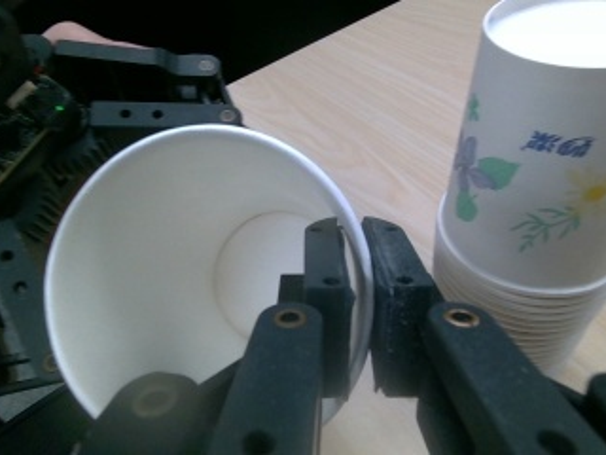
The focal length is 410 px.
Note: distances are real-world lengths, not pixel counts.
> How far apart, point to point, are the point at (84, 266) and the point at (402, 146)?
Approximately 0.308 metres.
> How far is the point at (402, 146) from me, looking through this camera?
Approximately 0.361 metres.
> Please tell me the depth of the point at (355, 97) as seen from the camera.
Approximately 0.428 metres.
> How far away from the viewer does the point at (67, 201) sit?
Approximately 0.134 metres.
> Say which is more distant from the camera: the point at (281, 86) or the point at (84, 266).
The point at (281, 86).
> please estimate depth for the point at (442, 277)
Approximately 0.178 metres.
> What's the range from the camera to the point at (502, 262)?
Approximately 0.141 metres.
